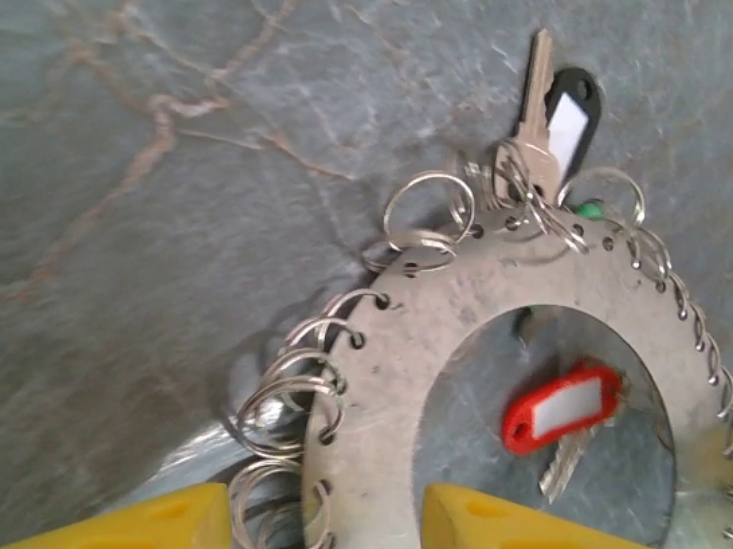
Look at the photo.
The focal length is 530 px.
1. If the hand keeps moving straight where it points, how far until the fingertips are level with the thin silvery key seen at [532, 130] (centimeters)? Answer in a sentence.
Along the tool axis, the thin silvery key seen at [532, 130] sits beyond the tool tip by 9.4 centimeters.
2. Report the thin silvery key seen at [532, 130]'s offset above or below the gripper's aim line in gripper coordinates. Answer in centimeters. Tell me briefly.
Shift 5.3 centimeters up.
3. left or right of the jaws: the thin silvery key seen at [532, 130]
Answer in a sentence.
With respect to the fingers, the thin silvery key seen at [532, 130] is located on the right.
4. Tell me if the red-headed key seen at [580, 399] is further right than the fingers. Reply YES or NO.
YES
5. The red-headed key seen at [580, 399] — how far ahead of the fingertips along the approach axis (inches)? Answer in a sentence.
Along the tool axis, the red-headed key seen at [580, 399] sits beyond the tool tip by 3.1 inches.
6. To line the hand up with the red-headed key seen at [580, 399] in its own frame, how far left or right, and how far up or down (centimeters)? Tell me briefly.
Move the gripper 8.7 centimeters right and 3.2 centimeters down.
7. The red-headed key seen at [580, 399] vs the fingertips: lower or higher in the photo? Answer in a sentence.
The red-headed key seen at [580, 399] is higher in the photo.
